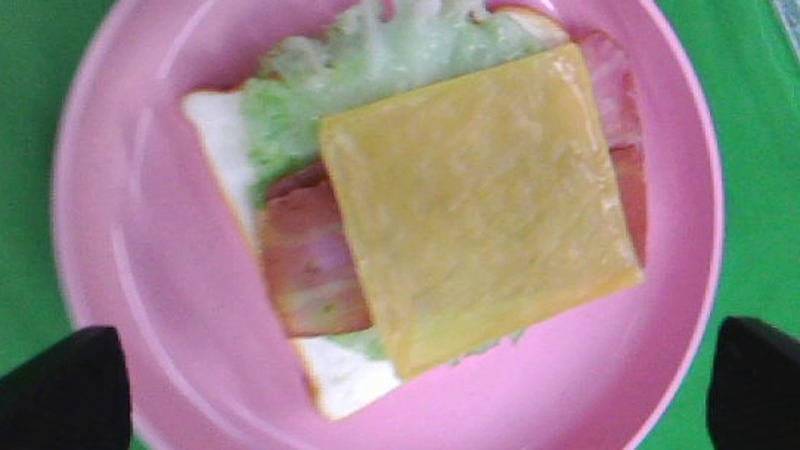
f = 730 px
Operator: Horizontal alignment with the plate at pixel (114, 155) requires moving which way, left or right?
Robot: left
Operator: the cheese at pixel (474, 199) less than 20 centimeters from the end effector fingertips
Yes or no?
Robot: yes
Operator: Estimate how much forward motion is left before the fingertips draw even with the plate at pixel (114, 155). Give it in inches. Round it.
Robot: ~4 inches
